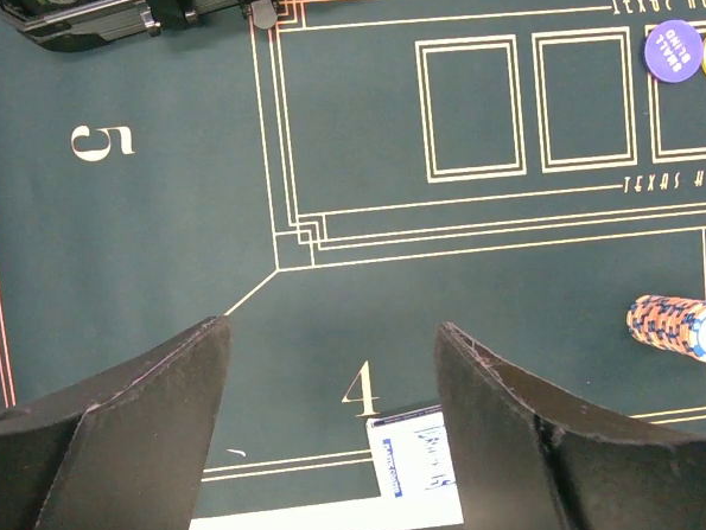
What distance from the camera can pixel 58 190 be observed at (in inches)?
13.51

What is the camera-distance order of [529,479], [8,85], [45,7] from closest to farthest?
[529,479] < [45,7] < [8,85]

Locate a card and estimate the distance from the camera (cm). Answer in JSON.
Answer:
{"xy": [419, 455], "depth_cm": 35.2}

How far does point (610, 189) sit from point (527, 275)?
97mm

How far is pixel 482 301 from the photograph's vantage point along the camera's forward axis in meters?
0.371

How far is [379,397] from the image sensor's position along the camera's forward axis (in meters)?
0.367

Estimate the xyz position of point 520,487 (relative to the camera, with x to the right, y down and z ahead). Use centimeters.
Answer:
(2.8, 3.7, 7.7)

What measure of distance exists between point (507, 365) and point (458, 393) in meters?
0.018

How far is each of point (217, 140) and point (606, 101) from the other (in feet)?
1.003

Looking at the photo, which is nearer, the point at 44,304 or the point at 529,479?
the point at 529,479

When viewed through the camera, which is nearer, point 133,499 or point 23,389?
point 133,499

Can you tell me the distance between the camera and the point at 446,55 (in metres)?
0.362

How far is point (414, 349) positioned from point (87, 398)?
1.001 feet

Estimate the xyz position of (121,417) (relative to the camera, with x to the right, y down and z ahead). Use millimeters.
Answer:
(-41, 27, 81)

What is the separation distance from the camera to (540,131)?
36.9 centimetres

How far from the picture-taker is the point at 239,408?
0.359 m

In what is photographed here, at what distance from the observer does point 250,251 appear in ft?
1.167

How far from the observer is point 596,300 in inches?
14.87
